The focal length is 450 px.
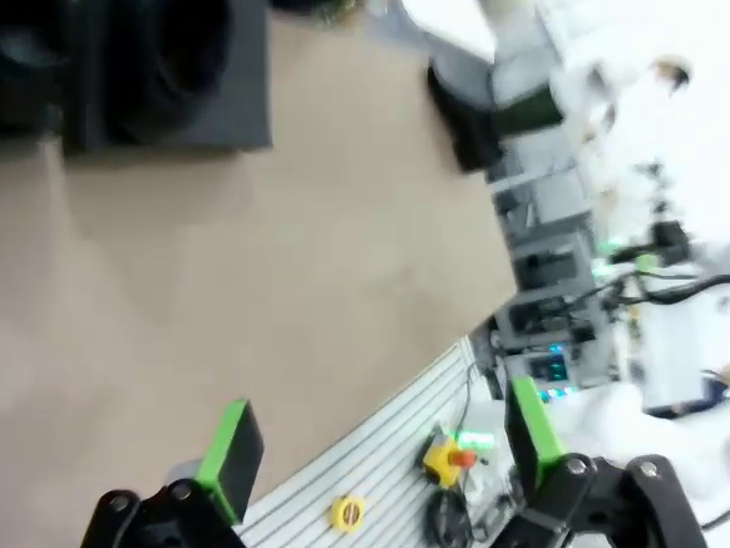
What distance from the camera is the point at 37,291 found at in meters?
0.318

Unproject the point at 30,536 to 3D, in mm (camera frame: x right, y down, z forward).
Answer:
(-277, 216, 257)

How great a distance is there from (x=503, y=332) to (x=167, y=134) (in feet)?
9.314

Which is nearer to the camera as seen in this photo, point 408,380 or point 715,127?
point 408,380

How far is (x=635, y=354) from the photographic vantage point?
2.638 meters

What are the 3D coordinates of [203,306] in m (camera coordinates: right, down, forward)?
(-0.165, 0.033, 0.447)

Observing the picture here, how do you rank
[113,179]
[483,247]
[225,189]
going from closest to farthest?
[113,179] < [225,189] < [483,247]

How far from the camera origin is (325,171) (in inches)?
24.75

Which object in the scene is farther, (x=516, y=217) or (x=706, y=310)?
(x=516, y=217)

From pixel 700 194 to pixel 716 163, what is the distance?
0.971ft

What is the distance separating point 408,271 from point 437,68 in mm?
508

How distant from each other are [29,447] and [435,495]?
0.789 metres

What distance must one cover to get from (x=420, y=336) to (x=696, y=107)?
350.3 centimetres

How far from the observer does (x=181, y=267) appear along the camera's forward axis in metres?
0.436

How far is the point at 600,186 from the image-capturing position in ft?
7.579

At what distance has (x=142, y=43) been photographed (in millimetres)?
279

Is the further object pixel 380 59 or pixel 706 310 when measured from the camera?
pixel 706 310

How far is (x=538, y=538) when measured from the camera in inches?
2.99

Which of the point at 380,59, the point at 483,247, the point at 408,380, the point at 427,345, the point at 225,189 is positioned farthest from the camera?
the point at 483,247

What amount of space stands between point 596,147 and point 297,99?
2345 millimetres

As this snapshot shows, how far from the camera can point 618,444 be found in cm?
70.2

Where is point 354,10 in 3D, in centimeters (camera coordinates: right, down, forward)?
(-2.3, -52.8, 81.2)

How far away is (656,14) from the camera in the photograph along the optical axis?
9.365 feet
